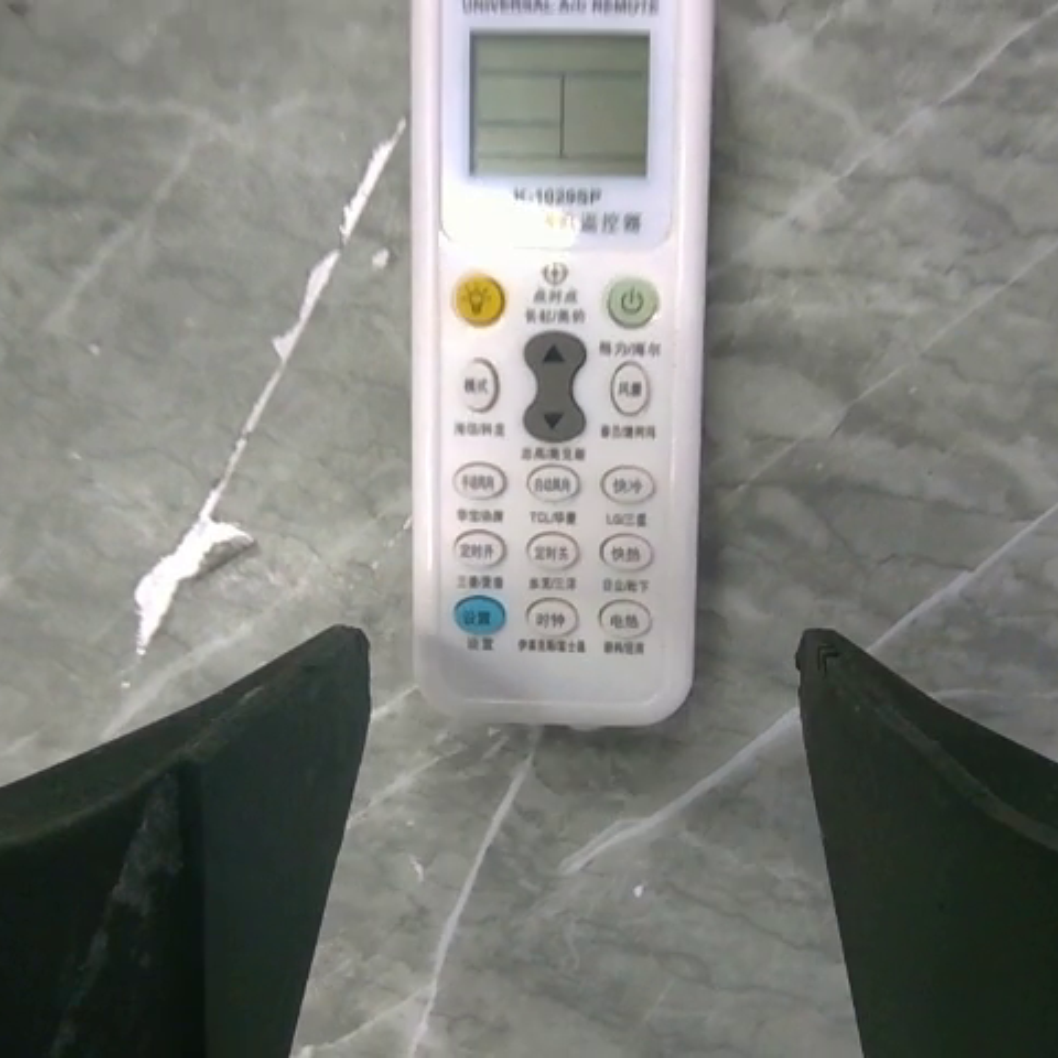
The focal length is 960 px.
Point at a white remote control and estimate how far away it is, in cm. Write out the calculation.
Position in the image: (560, 87)
Endpoints: (412, 358), (701, 364)
Size in pixels = √((701 - 412)² + (364 - 358)²) = 289 px
Real size ≈ 4.8 cm
Depth = focal length × real size / size in pixels = 960 × 4.8 / 289 = 15.9 cm
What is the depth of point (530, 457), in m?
0.161
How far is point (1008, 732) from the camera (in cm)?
18.9
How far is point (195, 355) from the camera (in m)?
0.183
